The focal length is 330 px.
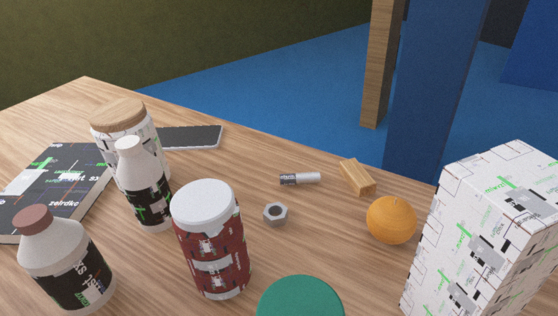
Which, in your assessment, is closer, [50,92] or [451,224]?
[451,224]

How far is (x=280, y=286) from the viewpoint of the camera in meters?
0.268

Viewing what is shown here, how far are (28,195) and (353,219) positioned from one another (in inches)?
19.73

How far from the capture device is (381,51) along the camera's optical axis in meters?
1.830

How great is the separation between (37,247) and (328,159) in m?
0.421

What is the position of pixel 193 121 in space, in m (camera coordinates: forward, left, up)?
(0.709, 0.184, 0.079)

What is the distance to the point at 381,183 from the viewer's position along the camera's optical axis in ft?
1.720

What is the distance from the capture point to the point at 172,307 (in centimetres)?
38.2

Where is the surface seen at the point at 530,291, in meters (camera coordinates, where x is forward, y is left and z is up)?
(0.274, -0.210, -0.111)

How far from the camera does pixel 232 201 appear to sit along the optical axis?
322 millimetres

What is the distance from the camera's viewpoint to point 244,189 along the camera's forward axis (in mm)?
531

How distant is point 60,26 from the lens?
2.338 meters

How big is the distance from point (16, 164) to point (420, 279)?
712 mm

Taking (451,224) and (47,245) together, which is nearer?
(451,224)

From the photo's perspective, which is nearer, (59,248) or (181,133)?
(59,248)

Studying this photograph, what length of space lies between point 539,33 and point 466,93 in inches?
22.46

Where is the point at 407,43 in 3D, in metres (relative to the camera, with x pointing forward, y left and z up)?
(1.311, -0.514, 0.456)

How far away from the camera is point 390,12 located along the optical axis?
1.695 metres

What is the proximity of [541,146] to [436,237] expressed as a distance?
7.068 feet

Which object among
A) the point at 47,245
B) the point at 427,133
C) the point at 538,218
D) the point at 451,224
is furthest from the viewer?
the point at 427,133

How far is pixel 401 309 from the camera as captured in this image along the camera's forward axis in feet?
1.192

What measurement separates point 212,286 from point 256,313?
124 millimetres

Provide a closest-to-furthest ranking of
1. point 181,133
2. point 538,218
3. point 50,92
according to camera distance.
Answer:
point 538,218 < point 181,133 < point 50,92
